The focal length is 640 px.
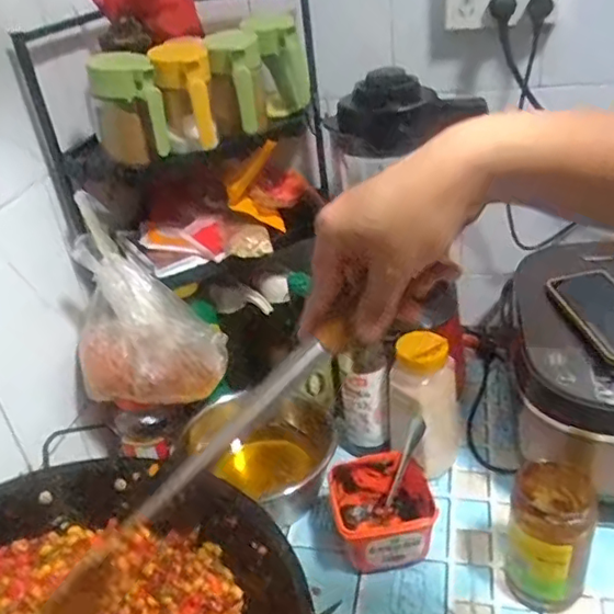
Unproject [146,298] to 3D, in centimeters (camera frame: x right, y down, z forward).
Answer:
(-19.7, -1.0, 78.6)

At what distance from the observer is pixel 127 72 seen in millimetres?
690

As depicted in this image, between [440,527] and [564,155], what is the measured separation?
1.969 feet

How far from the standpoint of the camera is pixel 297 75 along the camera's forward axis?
816mm

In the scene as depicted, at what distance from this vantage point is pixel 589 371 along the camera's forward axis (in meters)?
0.702

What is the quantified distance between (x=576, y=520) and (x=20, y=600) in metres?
0.506

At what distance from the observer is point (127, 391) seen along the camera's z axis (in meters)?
0.786

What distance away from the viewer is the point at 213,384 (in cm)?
84.1

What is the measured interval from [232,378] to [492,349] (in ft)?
1.394

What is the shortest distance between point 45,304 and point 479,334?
2.215 ft

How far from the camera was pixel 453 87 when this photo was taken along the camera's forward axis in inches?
35.04

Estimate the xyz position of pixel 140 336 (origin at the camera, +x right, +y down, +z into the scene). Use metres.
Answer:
(-0.203, 0.035, 0.783)

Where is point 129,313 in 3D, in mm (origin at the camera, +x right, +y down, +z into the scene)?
(-214, 7, 775)

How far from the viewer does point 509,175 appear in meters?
0.304

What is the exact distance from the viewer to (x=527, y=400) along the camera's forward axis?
73.1 centimetres

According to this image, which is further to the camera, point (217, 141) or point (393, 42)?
point (393, 42)

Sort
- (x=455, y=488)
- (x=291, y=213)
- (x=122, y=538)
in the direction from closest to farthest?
(x=122, y=538), (x=455, y=488), (x=291, y=213)

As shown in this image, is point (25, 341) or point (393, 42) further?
point (393, 42)

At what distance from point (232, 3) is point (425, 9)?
0.859ft

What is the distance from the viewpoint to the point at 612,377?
2.283ft

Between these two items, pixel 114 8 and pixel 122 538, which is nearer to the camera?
pixel 122 538

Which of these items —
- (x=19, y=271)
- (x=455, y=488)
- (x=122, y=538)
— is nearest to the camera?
(x=122, y=538)

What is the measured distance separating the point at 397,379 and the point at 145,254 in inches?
14.40
